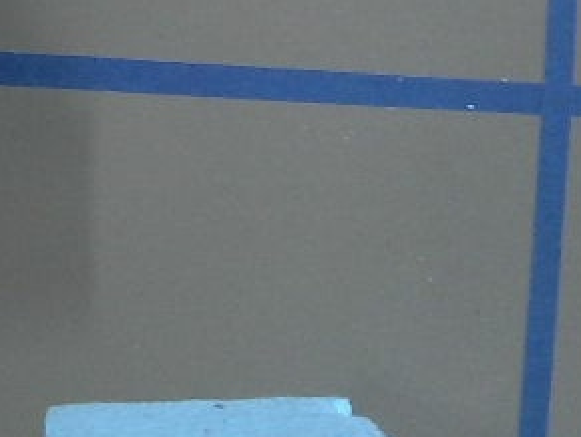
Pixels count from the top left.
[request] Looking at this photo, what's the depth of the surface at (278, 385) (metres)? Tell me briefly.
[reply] The distance between the lens and the surface at (278, 385) is 0.296 metres.
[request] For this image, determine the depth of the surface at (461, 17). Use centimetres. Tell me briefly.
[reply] The surface at (461, 17) sits 29.4 centimetres from the camera.
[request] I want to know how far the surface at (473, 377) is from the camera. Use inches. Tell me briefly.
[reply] The surface at (473, 377) is at a depth of 12.2 inches.
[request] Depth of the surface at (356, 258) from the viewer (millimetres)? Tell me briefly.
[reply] The depth of the surface at (356, 258) is 297 millimetres.
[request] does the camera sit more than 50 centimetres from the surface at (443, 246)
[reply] Nope
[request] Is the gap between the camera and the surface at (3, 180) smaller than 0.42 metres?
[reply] Yep
